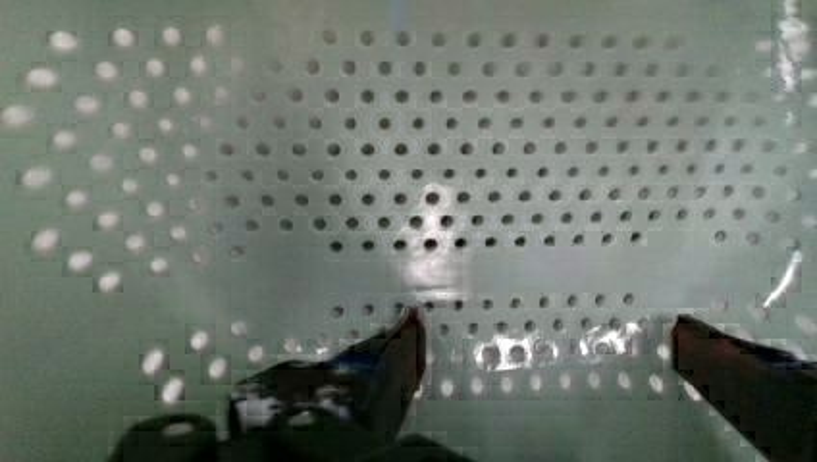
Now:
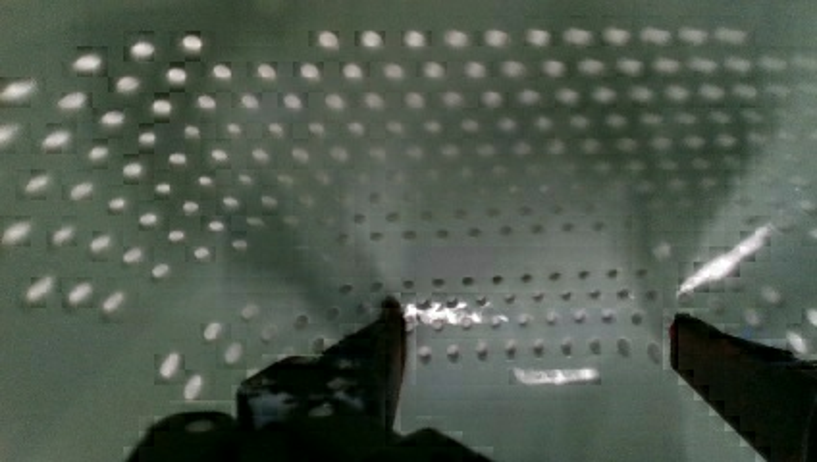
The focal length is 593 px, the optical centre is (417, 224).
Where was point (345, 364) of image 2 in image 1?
on the gripper
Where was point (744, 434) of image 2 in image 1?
on the gripper
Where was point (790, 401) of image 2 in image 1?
on the gripper
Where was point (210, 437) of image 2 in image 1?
on the gripper
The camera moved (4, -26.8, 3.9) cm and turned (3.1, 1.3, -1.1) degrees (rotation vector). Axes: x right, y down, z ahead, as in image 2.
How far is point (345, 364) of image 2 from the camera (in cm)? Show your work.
Same point in image 1: it moves with the camera, so can't triangulate
Depth ≈ 12.4 cm
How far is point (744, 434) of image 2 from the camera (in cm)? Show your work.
Same point in image 1: it moves with the camera, so can't triangulate
Depth ≈ 13.7 cm
